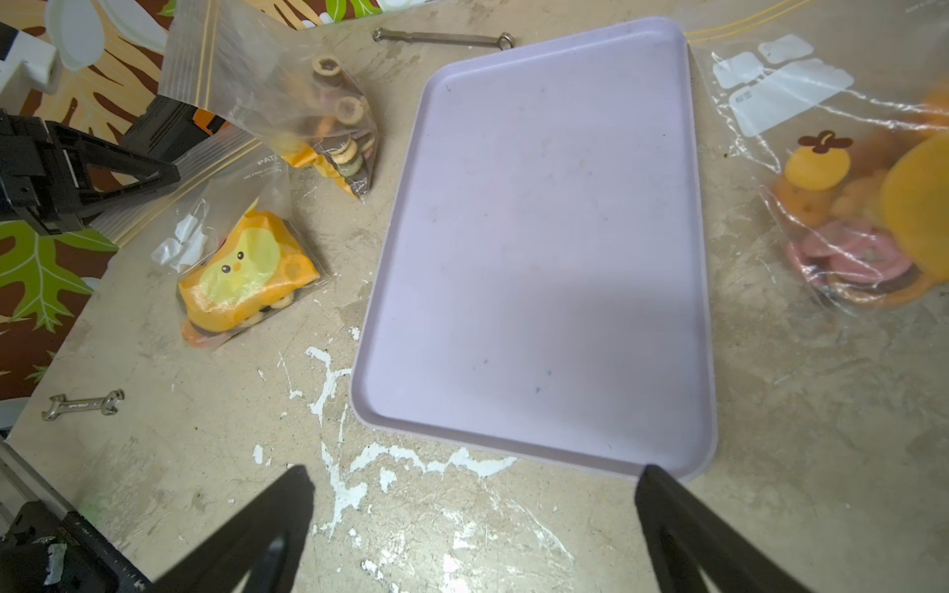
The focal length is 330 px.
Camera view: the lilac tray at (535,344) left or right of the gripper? right
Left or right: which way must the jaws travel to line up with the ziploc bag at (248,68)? left
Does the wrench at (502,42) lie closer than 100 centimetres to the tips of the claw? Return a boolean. true
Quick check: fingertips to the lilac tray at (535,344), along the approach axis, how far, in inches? 6.1
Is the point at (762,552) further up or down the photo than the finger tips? down
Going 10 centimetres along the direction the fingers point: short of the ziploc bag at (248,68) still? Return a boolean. true
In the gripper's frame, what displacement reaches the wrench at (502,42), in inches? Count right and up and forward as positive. (1.2, 6.3, 15.7)
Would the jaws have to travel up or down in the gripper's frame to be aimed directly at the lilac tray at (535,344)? down
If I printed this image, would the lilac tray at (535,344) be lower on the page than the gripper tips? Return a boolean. false
